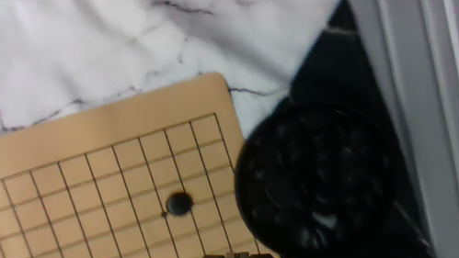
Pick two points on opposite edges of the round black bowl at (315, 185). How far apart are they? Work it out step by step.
True span ≈ 12.4 cm
Edges: (235, 181), (392, 181)
Span in the image = 392 - 235 = 157 px
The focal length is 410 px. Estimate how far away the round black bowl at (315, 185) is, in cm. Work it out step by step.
Distance = focal length * true span / span in the image = 410 * 12.4 / 157 = 32.4 cm
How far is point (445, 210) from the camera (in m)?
0.385
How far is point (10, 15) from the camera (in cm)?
33.6
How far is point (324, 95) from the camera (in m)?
0.361
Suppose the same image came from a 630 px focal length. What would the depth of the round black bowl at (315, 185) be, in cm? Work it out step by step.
Distance = focal length * true span / span in the image = 630 * 12.4 / 157 = 49.8 cm
